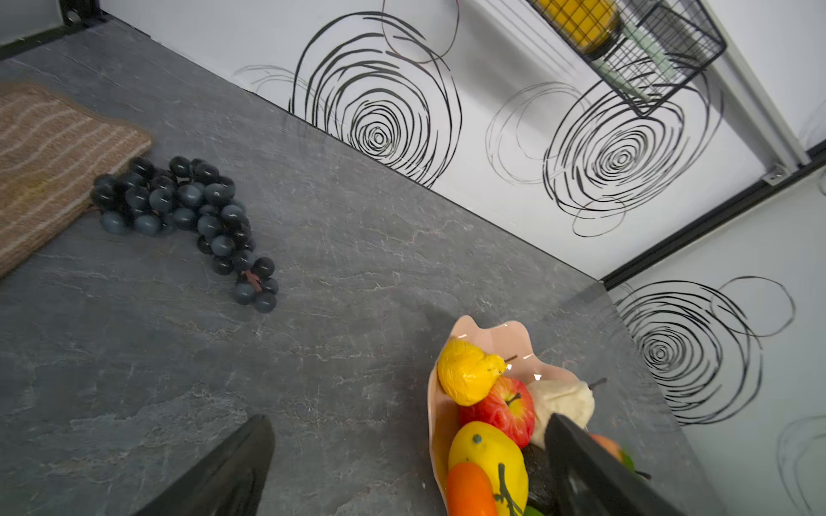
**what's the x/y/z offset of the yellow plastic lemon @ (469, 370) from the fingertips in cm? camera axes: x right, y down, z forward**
(5.3, 3.9, 16.4)

